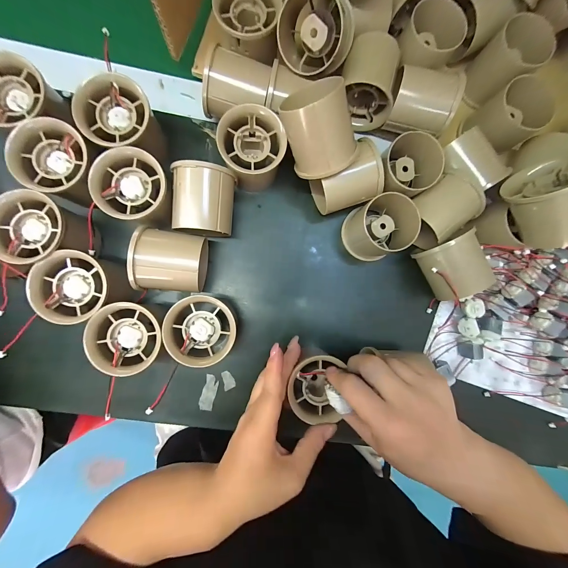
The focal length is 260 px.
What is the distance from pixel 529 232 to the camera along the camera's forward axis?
220mm

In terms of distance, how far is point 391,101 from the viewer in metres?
0.228

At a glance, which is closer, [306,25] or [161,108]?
[306,25]

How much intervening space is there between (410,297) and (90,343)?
0.971 ft

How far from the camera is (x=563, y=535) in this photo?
0.189 meters

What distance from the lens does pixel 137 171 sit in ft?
0.686

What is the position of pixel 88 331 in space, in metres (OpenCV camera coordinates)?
(-0.149, 0.036, 0.199)

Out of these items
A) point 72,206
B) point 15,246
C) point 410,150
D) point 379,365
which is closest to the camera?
point 379,365

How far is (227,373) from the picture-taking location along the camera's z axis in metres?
0.257

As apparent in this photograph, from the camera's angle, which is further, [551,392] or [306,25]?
[551,392]

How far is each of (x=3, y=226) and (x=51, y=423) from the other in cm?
42.5

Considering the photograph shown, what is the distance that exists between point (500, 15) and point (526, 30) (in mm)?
29

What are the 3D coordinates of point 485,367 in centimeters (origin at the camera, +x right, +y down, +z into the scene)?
(21.4, 8.9, 27.7)

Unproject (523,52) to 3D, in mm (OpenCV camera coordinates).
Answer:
(223, -215, 242)

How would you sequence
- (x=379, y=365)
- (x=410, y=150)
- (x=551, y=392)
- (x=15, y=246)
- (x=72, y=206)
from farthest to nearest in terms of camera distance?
(x=551, y=392) > (x=410, y=150) > (x=72, y=206) > (x=15, y=246) > (x=379, y=365)

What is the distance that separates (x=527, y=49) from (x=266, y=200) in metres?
0.276

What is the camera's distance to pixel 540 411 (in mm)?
279

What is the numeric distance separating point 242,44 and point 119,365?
0.928ft

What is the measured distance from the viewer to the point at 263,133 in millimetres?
219

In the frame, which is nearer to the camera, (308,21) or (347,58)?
(308,21)

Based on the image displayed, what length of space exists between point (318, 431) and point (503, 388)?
0.736 feet

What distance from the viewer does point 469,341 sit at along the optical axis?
258 mm

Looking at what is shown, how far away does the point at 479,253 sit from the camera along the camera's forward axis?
0.746 feet
